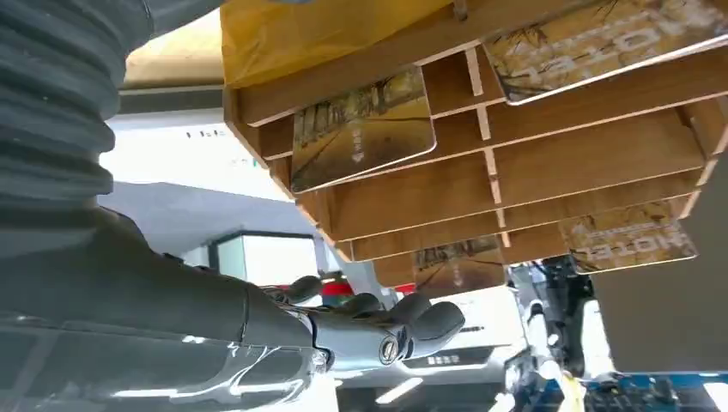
Prompt: closer to camera: pixel <665, 388> or pixel <394, 253>?
[A] pixel <394, 253> [B] pixel <665, 388>
Response: A

Prompt: For pixel <445, 207> and pixel <143, 153>, which is farther from the camera?
[A] pixel <143, 153> [B] pixel <445, 207>
Response: A

Prompt: When you look at this picture and think about how far things are from the camera, which would you say is nearer, pixel <453, 31> or pixel <541, 395>?
[A] pixel <541, 395> [B] pixel <453, 31>
Response: B

